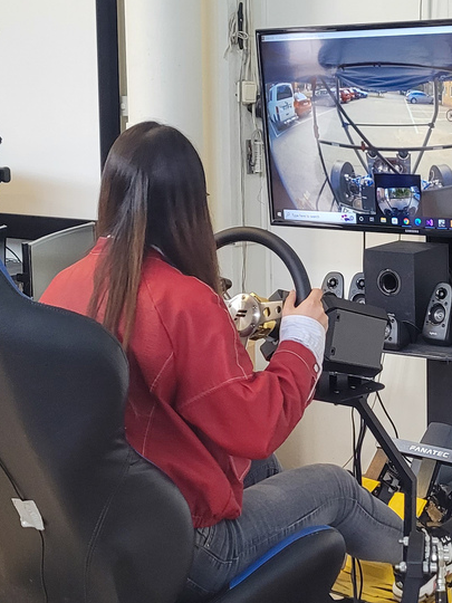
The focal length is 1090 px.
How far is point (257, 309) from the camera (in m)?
1.85
